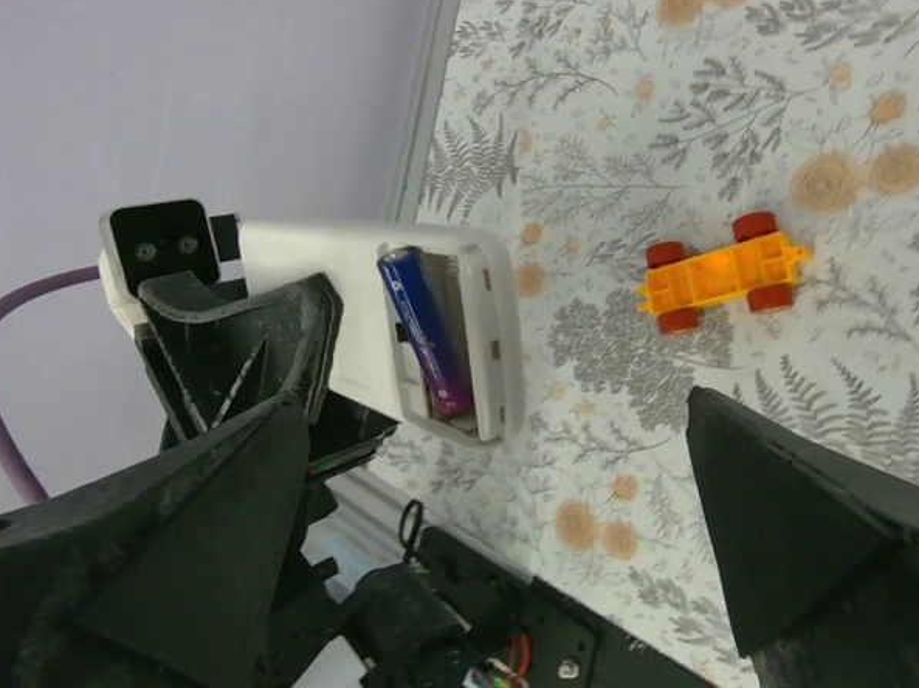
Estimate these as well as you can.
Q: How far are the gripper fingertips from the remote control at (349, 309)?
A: 2.4 inches
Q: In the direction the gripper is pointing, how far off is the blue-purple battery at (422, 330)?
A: 0.8 inches
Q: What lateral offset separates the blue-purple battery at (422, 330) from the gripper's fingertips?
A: left by 0.7 inches
